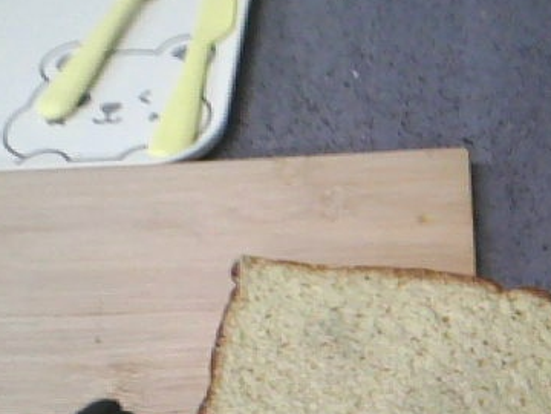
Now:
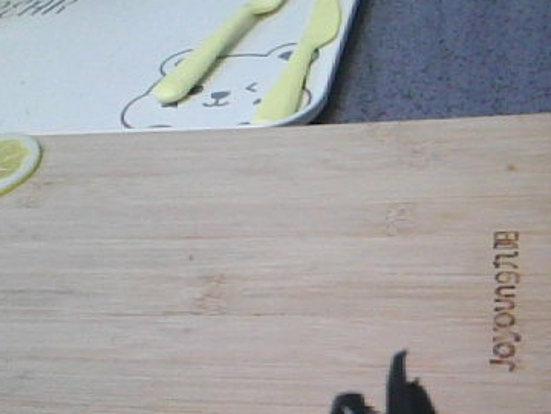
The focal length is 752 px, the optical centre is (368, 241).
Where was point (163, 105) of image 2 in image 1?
[48, 122]
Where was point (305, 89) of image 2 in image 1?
[204, 101]
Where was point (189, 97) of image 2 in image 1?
[76, 111]
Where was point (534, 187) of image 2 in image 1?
[445, 244]
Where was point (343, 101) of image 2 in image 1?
[246, 115]
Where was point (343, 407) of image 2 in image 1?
on the gripper
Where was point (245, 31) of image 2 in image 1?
[132, 18]
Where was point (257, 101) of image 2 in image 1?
[153, 117]
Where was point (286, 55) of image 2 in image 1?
[181, 54]
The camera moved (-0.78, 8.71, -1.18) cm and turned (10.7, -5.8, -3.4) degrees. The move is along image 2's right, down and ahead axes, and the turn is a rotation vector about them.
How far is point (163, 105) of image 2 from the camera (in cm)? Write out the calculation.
Same point in image 1: (48, 122)
Lens distortion: small
Without the rotation = (48, 122) rotated by (-10.7, 5.8, 3.4) degrees = (141, 250)
Shift in y = 250 - 105 = 145 px
Pixels from centre = 250 - 241 = 9 px
Depth = (focal length * move down - pixels from centre * move ahead) / shift = (752 * 8.71 - 9 * (-1.18)) / 145 = (6549.92 - (-10.62)) / 145 = 6560.54 / 145 = 45.2 cm
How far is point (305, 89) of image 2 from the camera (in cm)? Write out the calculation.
Same point in image 1: (204, 101)
Lens distortion: small
Without the rotation = (204, 101) rotated by (-10.7, 5.8, 3.4) degrees = (289, 237)
Shift in y = 237 - 89 = 148 px
Pixels from centre = 237 - 241 = -4 px
Depth = (focal length * move down - pixels from centre * move ahead) / shift = (752 * 8.71 - (-4) * (-1.18)) / 148 = (6549.92 - 4.72) / 148 = 6545.2 / 148 = 44.2 cm
